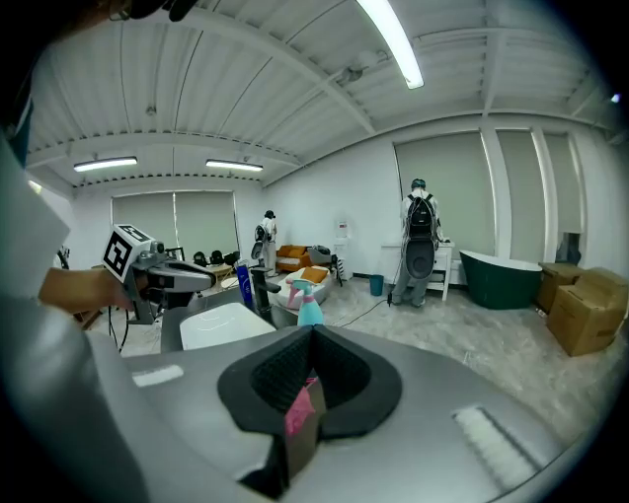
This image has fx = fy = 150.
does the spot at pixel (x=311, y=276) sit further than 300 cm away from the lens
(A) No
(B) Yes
A
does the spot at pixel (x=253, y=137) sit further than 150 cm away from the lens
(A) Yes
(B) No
A
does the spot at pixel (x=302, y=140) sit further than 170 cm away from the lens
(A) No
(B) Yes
B
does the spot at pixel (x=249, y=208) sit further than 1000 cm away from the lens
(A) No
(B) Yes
A
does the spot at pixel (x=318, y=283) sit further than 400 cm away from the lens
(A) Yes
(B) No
B
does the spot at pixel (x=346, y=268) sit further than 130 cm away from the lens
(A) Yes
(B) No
A
